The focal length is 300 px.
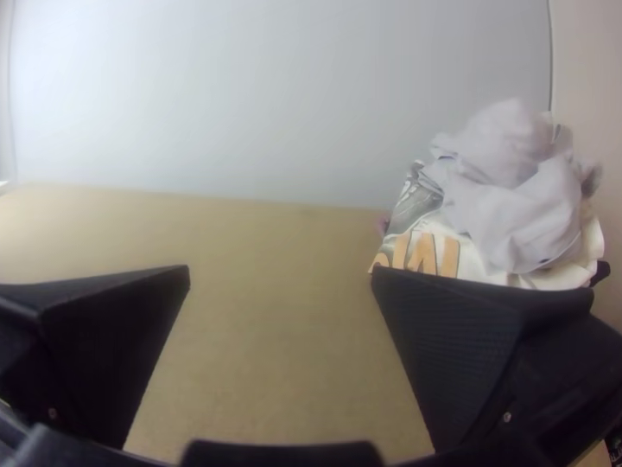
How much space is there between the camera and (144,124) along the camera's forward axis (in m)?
0.641

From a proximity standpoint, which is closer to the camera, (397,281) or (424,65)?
(397,281)

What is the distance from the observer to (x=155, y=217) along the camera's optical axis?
18.78 inches

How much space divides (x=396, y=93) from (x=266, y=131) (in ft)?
0.977

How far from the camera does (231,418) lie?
184 mm

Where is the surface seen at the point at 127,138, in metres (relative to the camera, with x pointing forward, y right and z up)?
(0.661, -0.495, 0.246)

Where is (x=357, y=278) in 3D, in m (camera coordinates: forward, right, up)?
(0.361, 0.057, -0.055)

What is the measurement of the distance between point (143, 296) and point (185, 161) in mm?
686

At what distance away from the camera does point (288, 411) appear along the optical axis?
0.643 ft

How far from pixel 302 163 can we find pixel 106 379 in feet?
2.059

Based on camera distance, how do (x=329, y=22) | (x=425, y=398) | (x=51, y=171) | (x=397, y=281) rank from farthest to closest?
1. (x=51, y=171)
2. (x=329, y=22)
3. (x=397, y=281)
4. (x=425, y=398)

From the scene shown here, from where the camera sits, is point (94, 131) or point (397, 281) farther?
point (94, 131)

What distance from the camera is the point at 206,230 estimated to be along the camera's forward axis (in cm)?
44.8

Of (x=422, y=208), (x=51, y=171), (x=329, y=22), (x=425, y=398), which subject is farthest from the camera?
(x=51, y=171)

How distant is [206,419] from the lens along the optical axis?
17.9 centimetres

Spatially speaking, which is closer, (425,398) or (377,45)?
(425,398)

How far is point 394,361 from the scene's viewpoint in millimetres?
244

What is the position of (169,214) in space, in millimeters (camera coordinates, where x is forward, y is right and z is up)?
(494, -255, 29)

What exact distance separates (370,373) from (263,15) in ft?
2.182

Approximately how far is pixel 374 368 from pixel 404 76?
0.562m

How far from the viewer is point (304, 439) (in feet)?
0.570

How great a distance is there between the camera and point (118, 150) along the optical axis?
0.680 m

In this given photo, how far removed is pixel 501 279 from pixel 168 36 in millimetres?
790
